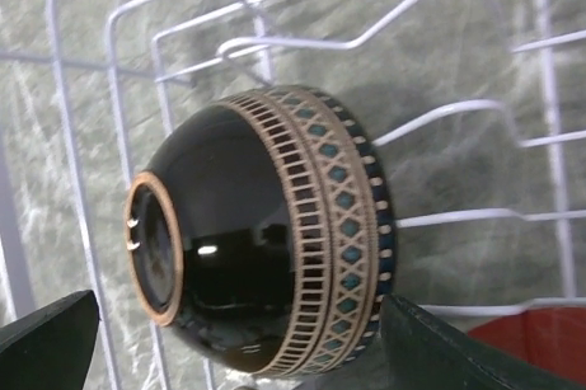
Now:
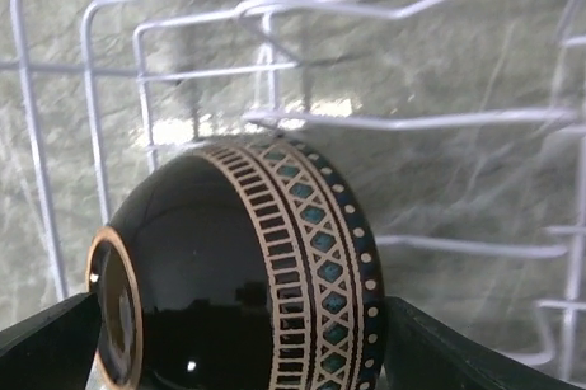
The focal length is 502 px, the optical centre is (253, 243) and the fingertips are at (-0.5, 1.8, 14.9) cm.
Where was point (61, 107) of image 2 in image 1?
[101, 125]
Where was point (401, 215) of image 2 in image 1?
[397, 169]
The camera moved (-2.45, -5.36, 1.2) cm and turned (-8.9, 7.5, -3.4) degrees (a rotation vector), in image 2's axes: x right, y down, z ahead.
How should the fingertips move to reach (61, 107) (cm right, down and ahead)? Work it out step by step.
Match in image 1: (101, 125)
Lens distortion: small
With the camera's turn undone = (101, 125) rotated by (8.9, -7.5, 3.4) degrees = (26, 18)
Disparity in y = 18 − 107 = -89 px
Pixels from centre = 18 − 243 = -225 px
Depth = (focal length × move down − pixels from centre × move ahead) ÷ disparity = (502 × (-5.36) − (-225) × 1.2) ÷ (-89) = (-2690.72 − (-270)) ÷ (-89) = -2420.72 ÷ (-89) = 27.2 cm
Right of the camera ≈ -10.5 cm
Down from the camera ≈ -7.5 cm
Offset = (right, down, depth) − fingertips = (-10.5, -7.5, 27.2) − (-0.5, 1.8, 14.9) = (-10.0, -9.3, 12.3) cm
Would closing now pinch that exact spot? no
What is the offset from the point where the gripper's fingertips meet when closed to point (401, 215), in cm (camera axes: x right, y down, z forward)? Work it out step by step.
Match in image 1: (397, 169)
Lens distortion: small
With the camera's turn undone = (397, 169) rotated by (8.9, -7.5, 3.4) degrees = (338, 97)
Disparity in y = 97 − 215 = -118 px
Pixels from centre = 97 − 243 = -146 px
Depth = (focal length × move down − pixels from centre × move ahead) ÷ disparity = (502 × (-5.36) − (-146) × 1.2) ÷ (-118) = (-2690.72 − (-175.2)) ÷ (-118) = -2515.52 ÷ (-118) = 21.3 cm
Right of the camera = (x − centre x) × depth ÷ focal length = (401 − 253) × 21.3 ÷ 502 = 6.3 cm
Down from the camera = (y − centre y) × depth ÷ focal length = (215 − 243) × 21.3 ÷ 502 = -1.2 cm
Offset = (right, down, depth) − fingertips = (6.3, -1.2, 21.3) − (-0.5, 1.8, 14.9) = (6.8, -3.0, 6.4) cm
Would closing now pinch that exact spot? no
